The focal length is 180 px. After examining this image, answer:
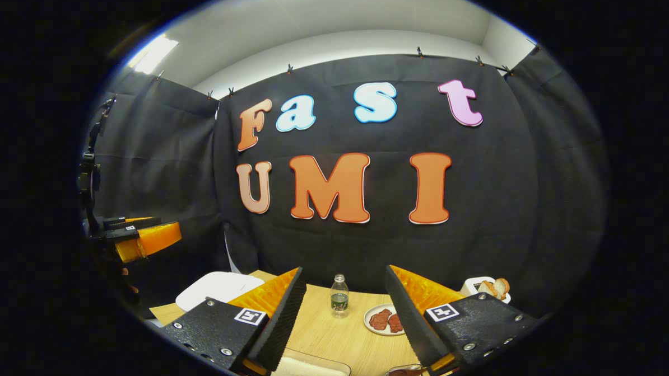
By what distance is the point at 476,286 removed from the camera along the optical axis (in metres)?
0.357

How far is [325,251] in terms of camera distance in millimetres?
761

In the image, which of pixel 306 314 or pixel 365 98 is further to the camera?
pixel 365 98

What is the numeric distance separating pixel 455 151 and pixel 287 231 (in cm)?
85.4

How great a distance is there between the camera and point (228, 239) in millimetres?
984

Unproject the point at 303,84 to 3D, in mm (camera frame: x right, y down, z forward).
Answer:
(-167, -622, 795)

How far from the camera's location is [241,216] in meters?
0.968

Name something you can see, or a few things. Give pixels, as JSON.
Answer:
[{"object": "small glass bottle", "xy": [339, 295]}, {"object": "wooden table", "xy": [340, 337]}, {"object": "rice cooker", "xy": [217, 289]}]

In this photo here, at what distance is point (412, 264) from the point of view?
63.7 cm

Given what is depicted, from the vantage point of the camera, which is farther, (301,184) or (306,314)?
(301,184)

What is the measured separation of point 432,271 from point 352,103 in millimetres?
905

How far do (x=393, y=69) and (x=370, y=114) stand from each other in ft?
1.085

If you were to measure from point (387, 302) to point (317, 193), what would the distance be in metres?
0.615

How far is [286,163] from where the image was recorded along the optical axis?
0.822 meters

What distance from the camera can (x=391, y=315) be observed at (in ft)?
1.534

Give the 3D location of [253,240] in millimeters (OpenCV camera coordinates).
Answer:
(-477, 350, 939)

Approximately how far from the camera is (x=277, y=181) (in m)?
0.840

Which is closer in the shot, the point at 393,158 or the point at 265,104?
the point at 393,158
